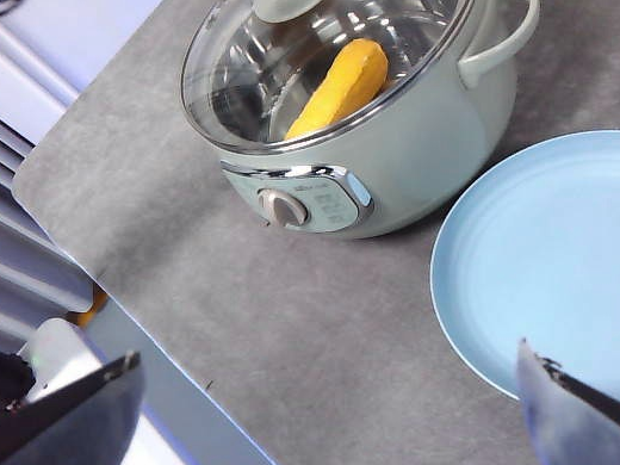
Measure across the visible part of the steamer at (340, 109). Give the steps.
True span ≈ 24.7 cm
Edge pixels: (184, 109), (512, 109)
Span in pixels = 512 - 184 = 328 px
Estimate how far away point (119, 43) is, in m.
1.392
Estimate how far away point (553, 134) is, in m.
0.421
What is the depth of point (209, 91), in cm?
43.7
